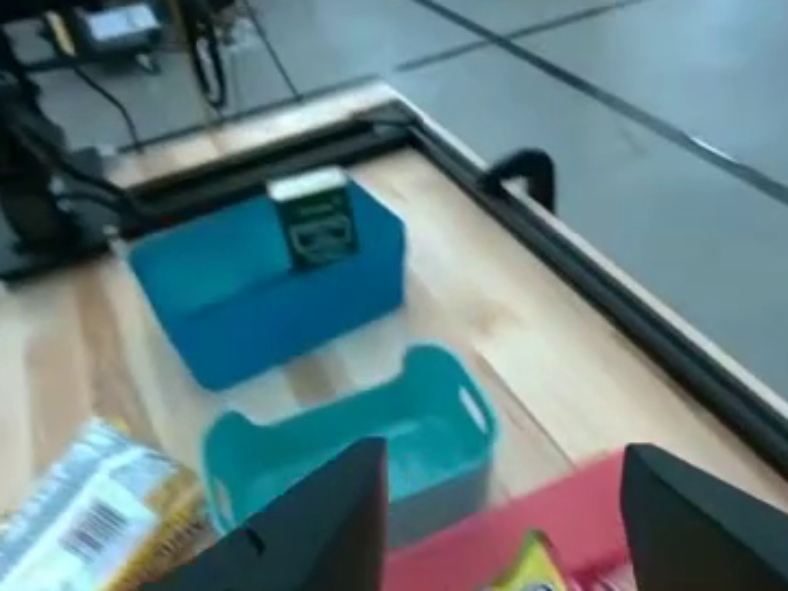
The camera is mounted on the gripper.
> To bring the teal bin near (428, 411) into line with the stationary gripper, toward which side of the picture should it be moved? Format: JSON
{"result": "right"}
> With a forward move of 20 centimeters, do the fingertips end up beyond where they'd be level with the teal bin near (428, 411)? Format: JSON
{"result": false}
